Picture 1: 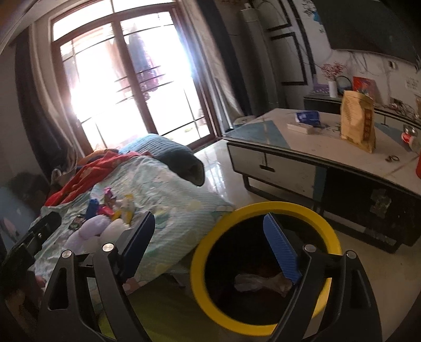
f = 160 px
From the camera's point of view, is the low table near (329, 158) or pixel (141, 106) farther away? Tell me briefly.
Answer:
I'd go with pixel (141, 106).
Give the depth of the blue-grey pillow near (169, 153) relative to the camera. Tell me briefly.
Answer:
It's 95.8 centimetres away.
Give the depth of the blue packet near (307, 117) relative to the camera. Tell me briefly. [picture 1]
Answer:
I'd estimate 80.3 centimetres.
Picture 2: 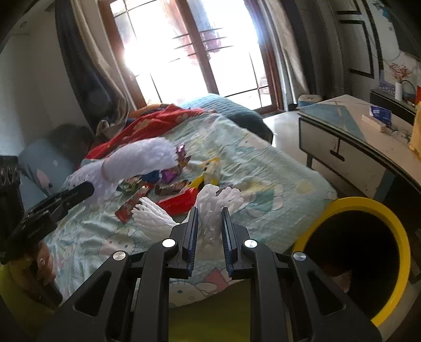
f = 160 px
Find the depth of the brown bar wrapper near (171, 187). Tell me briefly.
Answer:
It's roughly 31.3 centimetres from the lens.
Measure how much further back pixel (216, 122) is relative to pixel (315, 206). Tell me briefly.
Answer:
Looks like 31.7 centimetres.
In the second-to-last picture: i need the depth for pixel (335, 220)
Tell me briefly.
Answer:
It's about 65.3 centimetres away.
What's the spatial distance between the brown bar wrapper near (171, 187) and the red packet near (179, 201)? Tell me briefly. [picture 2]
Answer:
Around 7.4 centimetres.
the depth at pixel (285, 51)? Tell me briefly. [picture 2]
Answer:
It's about 130.5 centimetres away.
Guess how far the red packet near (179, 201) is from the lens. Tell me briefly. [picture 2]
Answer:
Depth: 24.6 centimetres.
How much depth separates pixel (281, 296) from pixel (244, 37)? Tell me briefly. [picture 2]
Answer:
By about 135.1 centimetres.
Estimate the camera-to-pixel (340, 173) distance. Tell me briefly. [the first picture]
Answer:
48.6 centimetres or so.
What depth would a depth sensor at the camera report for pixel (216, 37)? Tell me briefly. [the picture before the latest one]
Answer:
The depth is 148.8 centimetres.
